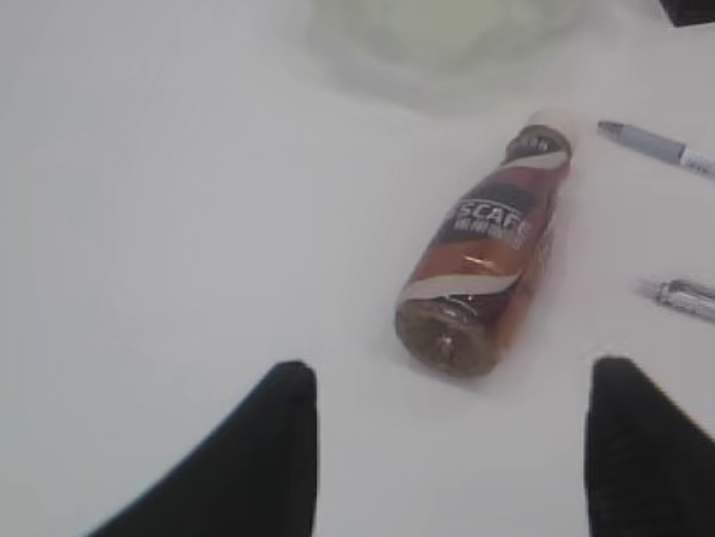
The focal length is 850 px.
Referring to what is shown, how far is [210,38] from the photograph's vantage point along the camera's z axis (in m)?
0.616

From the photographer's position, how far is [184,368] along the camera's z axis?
1.471 feet

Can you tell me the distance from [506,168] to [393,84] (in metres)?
0.151

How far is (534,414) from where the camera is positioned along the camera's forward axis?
1.349ft

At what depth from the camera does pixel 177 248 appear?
0.497 m

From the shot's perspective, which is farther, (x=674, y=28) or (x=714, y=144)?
(x=674, y=28)

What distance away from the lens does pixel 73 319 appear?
0.474 metres

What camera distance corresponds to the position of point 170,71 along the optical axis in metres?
0.596

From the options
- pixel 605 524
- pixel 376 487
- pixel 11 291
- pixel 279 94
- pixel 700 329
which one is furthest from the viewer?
pixel 279 94

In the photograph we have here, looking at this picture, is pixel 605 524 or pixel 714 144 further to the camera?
pixel 714 144

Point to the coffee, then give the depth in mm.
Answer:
(485,272), 393 mm

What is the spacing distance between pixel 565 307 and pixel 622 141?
0.130m

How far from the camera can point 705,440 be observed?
9.2 centimetres

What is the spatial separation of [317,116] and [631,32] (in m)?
0.231

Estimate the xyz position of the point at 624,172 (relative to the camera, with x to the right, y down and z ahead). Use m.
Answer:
(0.161, -0.057, 0.500)

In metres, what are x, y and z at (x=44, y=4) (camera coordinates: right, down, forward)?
(-0.236, -0.200, 0.658)

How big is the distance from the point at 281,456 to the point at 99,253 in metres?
0.422

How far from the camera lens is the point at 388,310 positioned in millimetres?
456
